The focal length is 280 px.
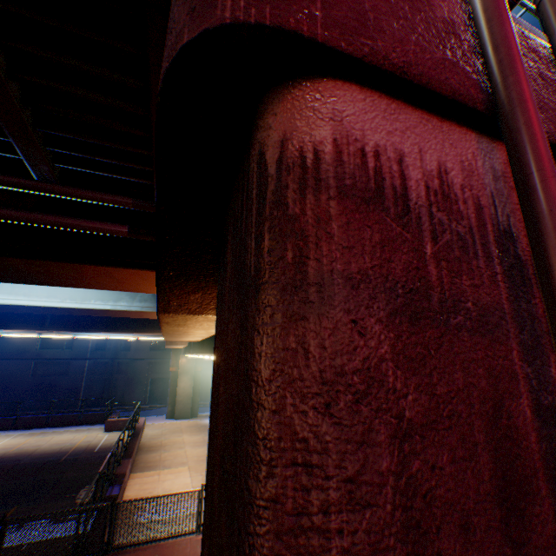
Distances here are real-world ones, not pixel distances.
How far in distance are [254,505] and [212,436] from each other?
0.92m

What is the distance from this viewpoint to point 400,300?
4.27ft

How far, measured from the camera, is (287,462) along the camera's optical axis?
1047mm

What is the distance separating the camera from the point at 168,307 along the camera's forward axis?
12.8 feet

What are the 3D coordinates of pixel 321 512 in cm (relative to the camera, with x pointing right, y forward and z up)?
(15, 100, -84)

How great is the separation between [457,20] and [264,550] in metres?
3.35

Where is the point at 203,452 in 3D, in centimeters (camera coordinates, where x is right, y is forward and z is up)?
(-488, 1828, -1145)

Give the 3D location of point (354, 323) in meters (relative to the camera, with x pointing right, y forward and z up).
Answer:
(0.33, 1.20, -0.20)

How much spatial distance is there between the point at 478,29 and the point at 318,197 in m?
1.99

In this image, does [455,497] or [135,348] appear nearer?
[455,497]

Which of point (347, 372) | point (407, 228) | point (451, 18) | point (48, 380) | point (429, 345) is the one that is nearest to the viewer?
point (347, 372)

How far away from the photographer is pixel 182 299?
373 cm

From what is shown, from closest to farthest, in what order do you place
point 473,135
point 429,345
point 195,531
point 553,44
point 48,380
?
point 429,345 < point 473,135 < point 553,44 < point 195,531 < point 48,380

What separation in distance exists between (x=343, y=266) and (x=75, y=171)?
550 cm

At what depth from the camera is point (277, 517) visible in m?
1.01

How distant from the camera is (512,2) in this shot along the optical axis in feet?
9.52

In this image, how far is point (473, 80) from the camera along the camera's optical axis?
1913 mm

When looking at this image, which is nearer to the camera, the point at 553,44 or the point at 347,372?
the point at 347,372

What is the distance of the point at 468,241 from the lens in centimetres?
159

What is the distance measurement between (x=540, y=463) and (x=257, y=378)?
147 cm

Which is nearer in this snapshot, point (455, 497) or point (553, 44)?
point (455, 497)

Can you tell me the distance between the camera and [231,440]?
138 centimetres

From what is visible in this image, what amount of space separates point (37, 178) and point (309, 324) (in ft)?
17.6
